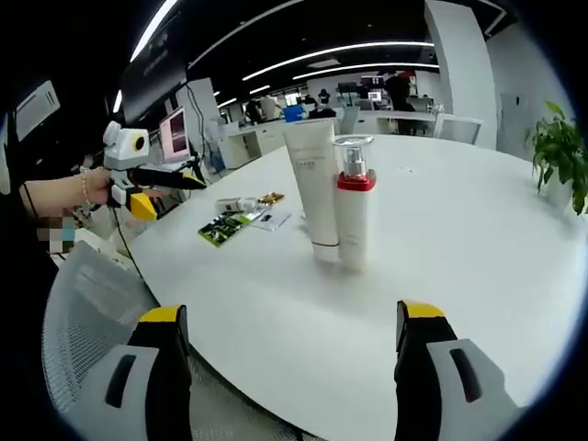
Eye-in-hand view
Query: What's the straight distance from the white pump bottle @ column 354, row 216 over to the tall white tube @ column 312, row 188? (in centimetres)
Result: ~5.6 cm
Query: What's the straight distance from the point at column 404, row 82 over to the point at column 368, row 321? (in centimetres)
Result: ~459.2 cm
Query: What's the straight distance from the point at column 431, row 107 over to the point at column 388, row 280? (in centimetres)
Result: ~452.1 cm
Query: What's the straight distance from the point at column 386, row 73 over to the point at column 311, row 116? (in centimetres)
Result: ~374.9 cm
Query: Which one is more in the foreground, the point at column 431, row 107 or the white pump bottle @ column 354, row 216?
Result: the white pump bottle @ column 354, row 216
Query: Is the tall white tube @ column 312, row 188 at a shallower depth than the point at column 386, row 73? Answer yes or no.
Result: yes
